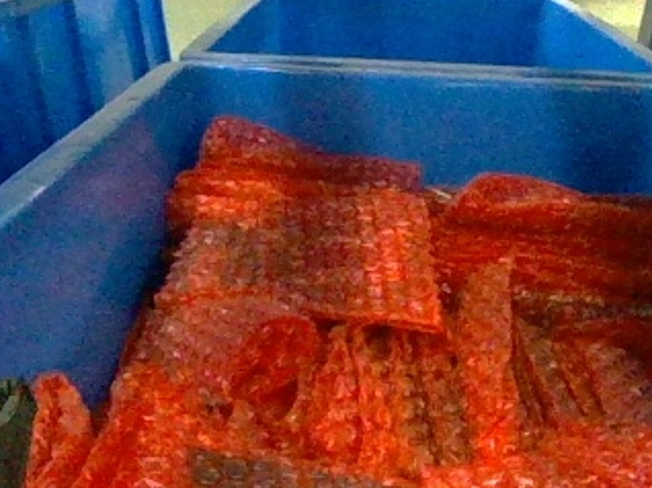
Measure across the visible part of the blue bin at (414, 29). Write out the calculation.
True span ~ 35.8 cm
Edges: (221, 21), (629, 39)
Apparent span = sqrt((629 - 221)**2 + (39 - 21)**2) = 408 px
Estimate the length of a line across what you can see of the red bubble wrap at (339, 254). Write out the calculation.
True span ~ 14.1 cm
Edges: (186, 241), (431, 262)
Apparent span = sqrt((431 - 186)**2 + (262 - 241)**2) = 246 px
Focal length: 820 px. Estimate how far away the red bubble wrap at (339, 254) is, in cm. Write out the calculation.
Depth = focal length * true span / apparent span = 820 * 14.1 / 246 = 47.0 cm
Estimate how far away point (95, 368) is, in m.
0.393
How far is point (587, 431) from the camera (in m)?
0.317
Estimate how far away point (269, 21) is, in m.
0.922
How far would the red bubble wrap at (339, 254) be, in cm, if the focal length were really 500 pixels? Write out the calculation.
Depth = focal length * true span / apparent span = 500 * 14.1 / 246 = 28.7 cm
